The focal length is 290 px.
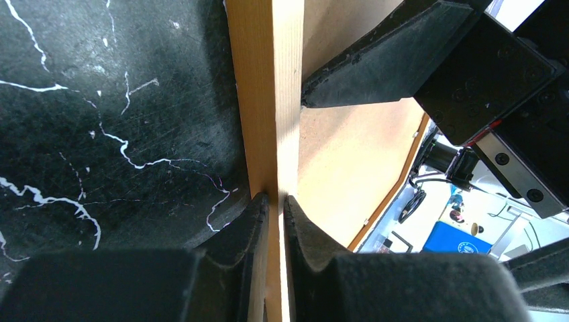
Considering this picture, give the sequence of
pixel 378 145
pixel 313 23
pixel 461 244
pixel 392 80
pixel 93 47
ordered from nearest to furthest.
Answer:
pixel 93 47 → pixel 313 23 → pixel 392 80 → pixel 378 145 → pixel 461 244

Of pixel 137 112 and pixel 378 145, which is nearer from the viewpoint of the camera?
pixel 137 112

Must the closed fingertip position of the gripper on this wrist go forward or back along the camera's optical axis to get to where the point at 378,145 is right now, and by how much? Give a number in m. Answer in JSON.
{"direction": "forward", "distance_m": 0.143}

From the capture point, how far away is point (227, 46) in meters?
0.100

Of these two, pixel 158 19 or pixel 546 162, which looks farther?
pixel 546 162

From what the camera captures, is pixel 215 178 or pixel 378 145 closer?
pixel 215 178

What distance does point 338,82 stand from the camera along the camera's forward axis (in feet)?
0.411

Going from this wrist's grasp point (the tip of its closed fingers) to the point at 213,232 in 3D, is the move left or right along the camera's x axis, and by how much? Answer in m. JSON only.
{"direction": "left", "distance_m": 0.031}

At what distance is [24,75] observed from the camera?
0.061 metres

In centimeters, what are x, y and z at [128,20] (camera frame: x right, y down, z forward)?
(-3.8, -3.6, 7.2)

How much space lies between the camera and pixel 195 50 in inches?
3.56

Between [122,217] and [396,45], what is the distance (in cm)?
12.5

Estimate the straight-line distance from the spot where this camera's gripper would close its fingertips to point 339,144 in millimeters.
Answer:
79

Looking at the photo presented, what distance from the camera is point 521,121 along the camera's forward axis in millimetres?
135

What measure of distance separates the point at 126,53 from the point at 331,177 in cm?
17.5

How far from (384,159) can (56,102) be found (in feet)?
1.072

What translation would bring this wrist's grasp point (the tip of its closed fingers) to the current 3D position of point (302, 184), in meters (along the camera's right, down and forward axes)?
(0.017, -0.004, 0.039)

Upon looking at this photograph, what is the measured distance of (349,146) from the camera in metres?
0.224

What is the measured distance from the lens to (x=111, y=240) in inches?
3.87

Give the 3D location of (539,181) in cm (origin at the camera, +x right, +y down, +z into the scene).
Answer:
(11.4, 0.8, 12.5)

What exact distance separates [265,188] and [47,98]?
9.2 centimetres

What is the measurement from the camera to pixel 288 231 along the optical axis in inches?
3.77

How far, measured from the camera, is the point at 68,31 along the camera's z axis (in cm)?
6.3

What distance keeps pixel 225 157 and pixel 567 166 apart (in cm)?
14.8

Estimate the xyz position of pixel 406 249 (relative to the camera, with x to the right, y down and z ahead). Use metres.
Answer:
(1.053, 0.713, 2.391)

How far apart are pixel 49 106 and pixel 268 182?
86mm

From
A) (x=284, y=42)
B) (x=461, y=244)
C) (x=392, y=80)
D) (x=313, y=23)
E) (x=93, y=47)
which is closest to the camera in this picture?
(x=93, y=47)
